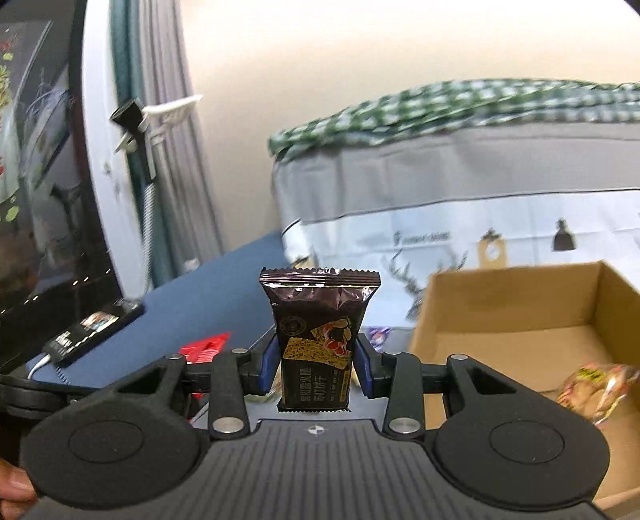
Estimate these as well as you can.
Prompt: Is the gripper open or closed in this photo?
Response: The gripper is closed around a packet.

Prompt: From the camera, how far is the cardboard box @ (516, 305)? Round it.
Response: I'd say 36cm.

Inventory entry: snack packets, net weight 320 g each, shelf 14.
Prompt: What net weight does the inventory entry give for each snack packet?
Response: 320 g each

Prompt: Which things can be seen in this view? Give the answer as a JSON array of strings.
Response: ["black gripper", "dark shiny packet", "open brown box", "small colourful packet", "red packet", "green and white checked cloth", "grey and white cover with printed pictures", "curtain", "power strip", "fingertips"]

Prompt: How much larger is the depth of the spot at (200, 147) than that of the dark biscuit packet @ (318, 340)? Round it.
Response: Estimated 90cm.

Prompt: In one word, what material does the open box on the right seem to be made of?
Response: Cardboard

